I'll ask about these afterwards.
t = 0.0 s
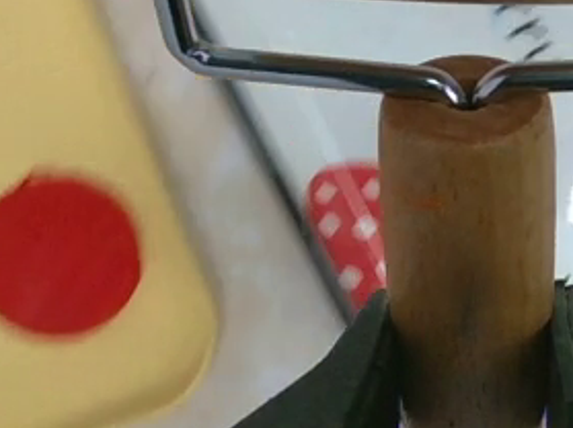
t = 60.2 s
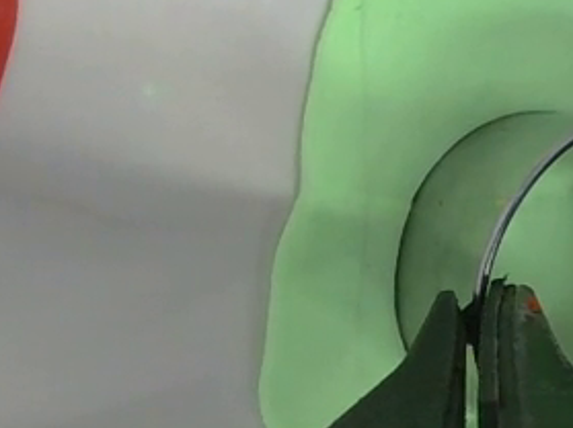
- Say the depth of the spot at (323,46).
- Approx. 16.3 cm.
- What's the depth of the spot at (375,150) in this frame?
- Approx. 16.9 cm.
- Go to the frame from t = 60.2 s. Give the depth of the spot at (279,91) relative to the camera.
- Approx. 16.0 cm.
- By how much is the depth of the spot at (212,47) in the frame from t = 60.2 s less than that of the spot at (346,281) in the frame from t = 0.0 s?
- 17.3 cm.
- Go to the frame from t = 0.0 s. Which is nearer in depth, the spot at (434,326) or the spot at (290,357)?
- The spot at (434,326).
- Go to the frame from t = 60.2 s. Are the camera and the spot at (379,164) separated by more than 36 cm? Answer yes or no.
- No.
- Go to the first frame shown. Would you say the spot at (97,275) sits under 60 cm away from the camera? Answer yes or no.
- Yes.
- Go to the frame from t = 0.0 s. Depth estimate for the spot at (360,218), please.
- Approx. 33.0 cm.
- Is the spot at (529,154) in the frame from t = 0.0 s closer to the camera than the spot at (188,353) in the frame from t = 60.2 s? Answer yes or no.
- Yes.
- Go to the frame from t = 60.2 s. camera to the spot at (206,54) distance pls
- Approx. 15.5 cm.
